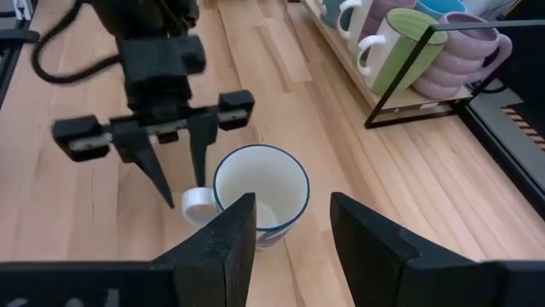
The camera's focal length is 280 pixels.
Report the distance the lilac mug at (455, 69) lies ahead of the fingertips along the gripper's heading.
Roughly 31.9 centimeters
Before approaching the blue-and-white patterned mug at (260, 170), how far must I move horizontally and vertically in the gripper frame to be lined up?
Left by 2.2 centimeters, down by 5.6 centimeters
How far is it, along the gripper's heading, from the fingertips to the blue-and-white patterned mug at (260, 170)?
Roughly 15.6 centimeters
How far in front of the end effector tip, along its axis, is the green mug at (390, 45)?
Roughly 29.8 centimeters
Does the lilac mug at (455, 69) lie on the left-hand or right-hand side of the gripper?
Right
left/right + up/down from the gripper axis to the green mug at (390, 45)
Right by 14.9 centimeters, up by 6.3 centimeters
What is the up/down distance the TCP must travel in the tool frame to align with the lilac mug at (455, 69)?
Up by 3.2 centimeters
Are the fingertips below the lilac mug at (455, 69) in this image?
Yes
